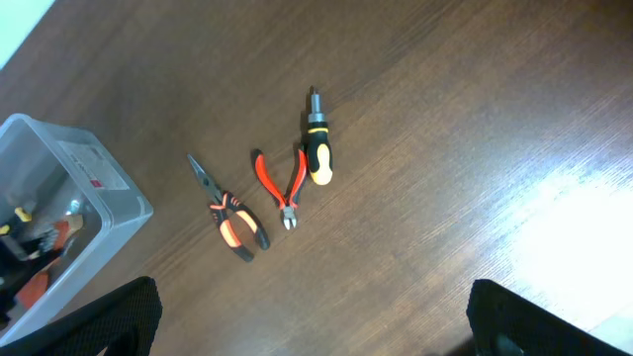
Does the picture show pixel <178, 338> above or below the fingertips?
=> below
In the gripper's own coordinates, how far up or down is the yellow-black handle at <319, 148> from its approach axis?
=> 5.8cm down
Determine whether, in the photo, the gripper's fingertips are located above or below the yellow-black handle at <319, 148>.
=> below
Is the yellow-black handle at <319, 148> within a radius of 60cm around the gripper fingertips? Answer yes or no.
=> yes
